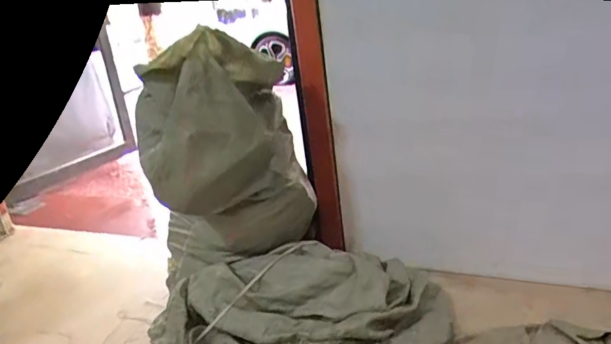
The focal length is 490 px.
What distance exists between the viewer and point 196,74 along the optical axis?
1067 millimetres

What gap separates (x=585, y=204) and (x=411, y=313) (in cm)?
54.2

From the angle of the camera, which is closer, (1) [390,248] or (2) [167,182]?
(2) [167,182]

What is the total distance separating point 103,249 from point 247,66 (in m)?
1.124

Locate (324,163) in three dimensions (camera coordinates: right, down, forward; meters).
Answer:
(0.059, -0.026, 1.472)

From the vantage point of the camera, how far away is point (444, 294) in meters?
1.288

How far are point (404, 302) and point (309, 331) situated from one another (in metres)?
0.253

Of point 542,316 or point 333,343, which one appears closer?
point 333,343

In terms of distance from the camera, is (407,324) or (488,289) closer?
(407,324)

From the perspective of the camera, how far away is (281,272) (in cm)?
124.0

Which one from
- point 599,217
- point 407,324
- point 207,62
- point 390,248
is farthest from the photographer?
point 390,248

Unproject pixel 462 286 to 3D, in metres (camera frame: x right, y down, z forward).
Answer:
(0.450, 0.329, 1.393)

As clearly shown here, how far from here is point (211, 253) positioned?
4.720ft

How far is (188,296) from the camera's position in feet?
4.212

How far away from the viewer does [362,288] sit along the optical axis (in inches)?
46.55

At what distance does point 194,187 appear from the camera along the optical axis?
48.30 inches

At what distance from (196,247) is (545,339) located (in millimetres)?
944

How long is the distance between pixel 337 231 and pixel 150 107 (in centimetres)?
69.2

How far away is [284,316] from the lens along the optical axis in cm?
120.0

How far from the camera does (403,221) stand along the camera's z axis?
1.589m

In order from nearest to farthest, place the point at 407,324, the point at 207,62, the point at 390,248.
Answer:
the point at 207,62
the point at 407,324
the point at 390,248

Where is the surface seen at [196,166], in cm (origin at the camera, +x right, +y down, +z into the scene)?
(-26.5, -1.2, 118.4)

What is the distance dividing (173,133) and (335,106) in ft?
1.452
